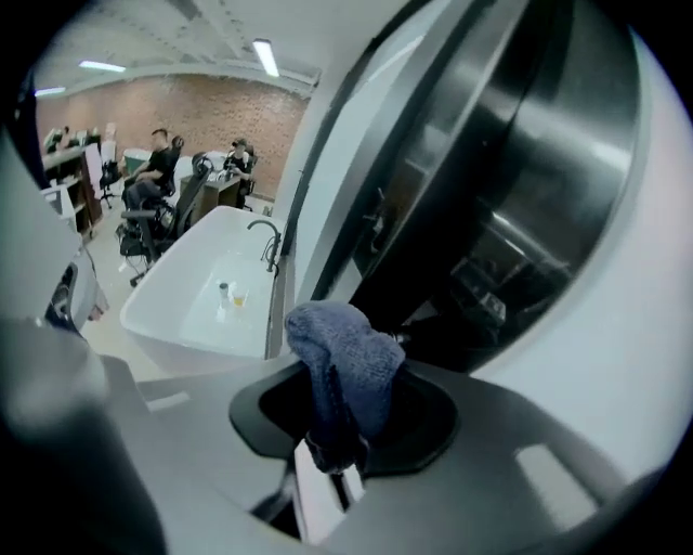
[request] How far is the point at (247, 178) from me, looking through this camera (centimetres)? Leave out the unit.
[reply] 197.9
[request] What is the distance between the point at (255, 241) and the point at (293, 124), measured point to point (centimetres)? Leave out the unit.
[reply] 285.5
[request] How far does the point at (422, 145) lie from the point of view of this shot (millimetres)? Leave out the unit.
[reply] 83
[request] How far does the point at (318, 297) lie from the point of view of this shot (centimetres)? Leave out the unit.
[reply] 18.1
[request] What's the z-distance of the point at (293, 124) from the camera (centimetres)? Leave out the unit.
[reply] 254.4
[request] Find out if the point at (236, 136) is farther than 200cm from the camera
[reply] Yes.
